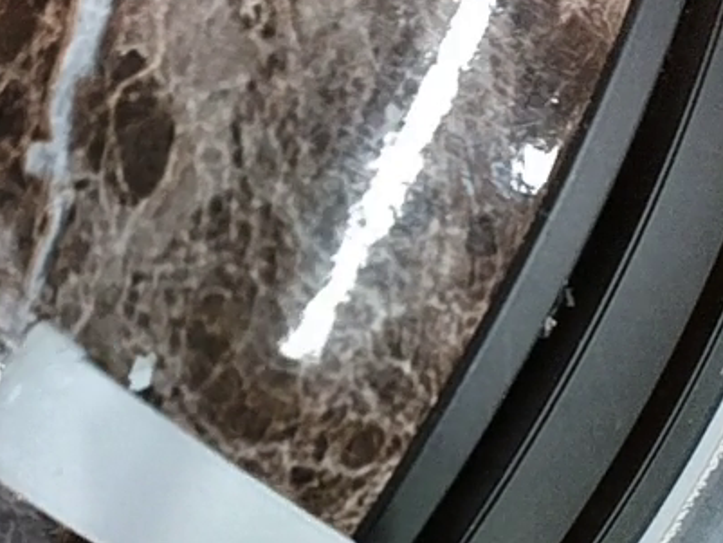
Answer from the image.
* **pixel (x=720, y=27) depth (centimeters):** 9.8
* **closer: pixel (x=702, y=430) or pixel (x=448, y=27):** pixel (x=448, y=27)
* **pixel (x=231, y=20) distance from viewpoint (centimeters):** 7.7
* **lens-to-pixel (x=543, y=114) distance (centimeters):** 9.0
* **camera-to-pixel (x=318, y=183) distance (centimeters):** 8.3
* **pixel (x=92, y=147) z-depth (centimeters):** 7.4
